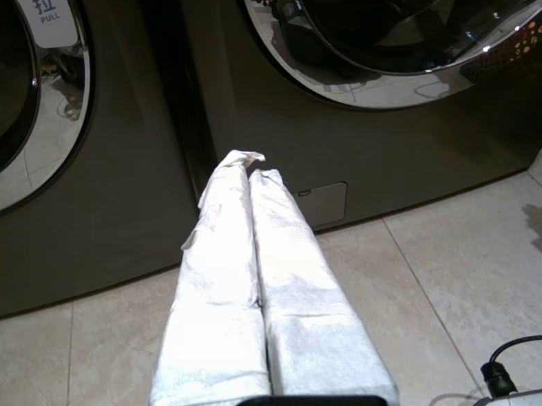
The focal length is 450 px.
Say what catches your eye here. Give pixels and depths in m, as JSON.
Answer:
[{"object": "tiled floor", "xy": [454, 279], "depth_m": 0.910}]

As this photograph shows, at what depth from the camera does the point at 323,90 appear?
712 millimetres

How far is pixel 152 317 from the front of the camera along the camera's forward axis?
0.890m

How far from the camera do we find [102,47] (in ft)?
1.884

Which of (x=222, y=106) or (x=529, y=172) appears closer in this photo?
(x=222, y=106)

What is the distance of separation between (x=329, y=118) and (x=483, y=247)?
43.5 cm

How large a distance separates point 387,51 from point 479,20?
5.77 inches

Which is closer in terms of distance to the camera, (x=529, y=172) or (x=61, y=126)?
(x=61, y=126)

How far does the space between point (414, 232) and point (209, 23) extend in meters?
0.622

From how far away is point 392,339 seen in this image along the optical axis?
83.6cm

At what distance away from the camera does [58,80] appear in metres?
0.575

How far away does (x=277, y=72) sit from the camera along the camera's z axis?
67.7 centimetres

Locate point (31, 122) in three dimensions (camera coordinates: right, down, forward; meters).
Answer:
(-0.342, -0.115, 0.599)

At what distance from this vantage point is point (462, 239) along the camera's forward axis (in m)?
0.970

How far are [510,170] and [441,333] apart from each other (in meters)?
0.422

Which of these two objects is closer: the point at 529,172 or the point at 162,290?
the point at 162,290

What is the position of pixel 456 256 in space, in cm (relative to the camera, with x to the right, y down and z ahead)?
(35.8, 10.5, 94.3)

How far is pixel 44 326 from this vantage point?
887 millimetres
